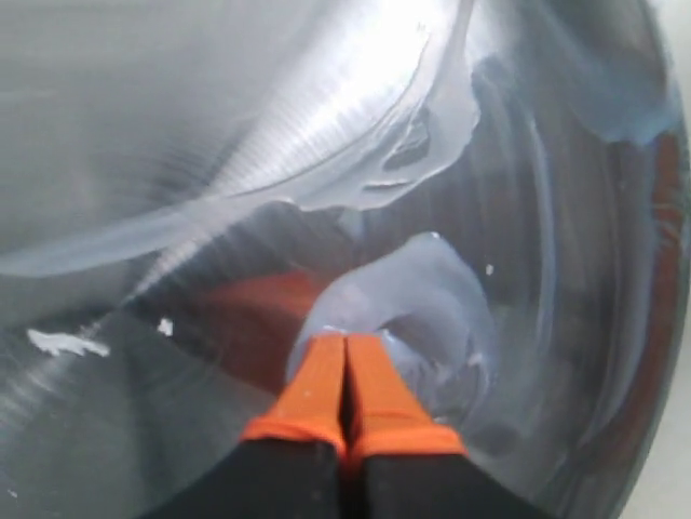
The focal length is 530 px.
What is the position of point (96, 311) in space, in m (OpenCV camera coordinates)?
(-0.050, 0.016, 0.109)

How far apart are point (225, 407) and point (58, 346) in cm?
3.7

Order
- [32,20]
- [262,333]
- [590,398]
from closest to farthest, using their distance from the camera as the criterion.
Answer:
1. [32,20]
2. [262,333]
3. [590,398]

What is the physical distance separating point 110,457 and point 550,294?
10.9cm

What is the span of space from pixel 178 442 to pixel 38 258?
49mm

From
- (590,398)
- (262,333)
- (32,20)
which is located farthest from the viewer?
(590,398)

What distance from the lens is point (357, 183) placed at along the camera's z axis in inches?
4.66

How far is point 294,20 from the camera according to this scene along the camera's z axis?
0.357ft

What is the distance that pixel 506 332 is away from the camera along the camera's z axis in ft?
0.442

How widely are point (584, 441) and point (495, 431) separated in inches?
0.98

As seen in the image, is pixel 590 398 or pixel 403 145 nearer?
pixel 403 145

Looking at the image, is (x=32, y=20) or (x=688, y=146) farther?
(x=688, y=146)

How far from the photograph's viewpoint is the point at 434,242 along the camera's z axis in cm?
12.5

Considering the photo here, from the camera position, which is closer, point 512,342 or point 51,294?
point 51,294

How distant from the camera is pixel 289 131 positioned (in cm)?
11.3

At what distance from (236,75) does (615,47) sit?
84 millimetres

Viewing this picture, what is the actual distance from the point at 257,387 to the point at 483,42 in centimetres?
9.3

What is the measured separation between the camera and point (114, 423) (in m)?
0.114

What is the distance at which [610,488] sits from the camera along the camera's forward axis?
138mm

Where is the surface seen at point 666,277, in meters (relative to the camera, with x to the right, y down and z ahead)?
(0.082, 0.011, 0.136)

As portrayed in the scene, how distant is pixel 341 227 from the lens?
0.391ft

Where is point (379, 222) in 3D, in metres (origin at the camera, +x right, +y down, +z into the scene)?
(0.008, -0.003, 0.121)

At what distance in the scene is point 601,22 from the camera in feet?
0.387
